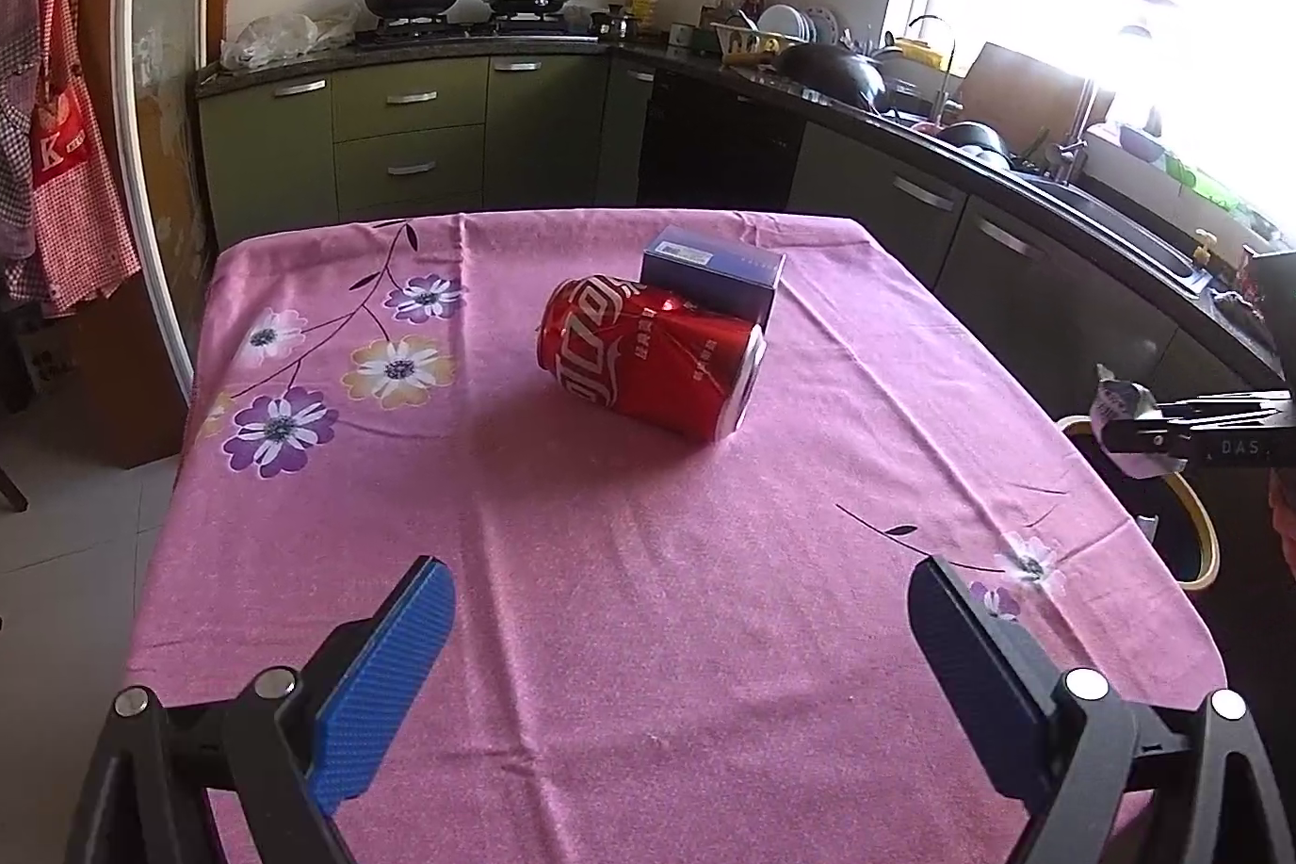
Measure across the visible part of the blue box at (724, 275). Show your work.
Actual size ≈ 7.7 cm
Opposite edges: (643, 253), (775, 290)
Size in the image = √((775 - 643)² + (290 - 253)²) = 137 px
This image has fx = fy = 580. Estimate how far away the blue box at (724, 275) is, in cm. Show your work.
Distance = focal length · actual size / size in the image = 580 · 7.7 / 137 = 32.6 cm
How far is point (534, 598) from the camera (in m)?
0.230
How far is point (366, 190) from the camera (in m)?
1.461
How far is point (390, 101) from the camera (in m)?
1.340
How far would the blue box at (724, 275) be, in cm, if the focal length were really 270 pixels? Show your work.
Distance = focal length · actual size / size in the image = 270 · 7.7 / 137 = 15.2 cm
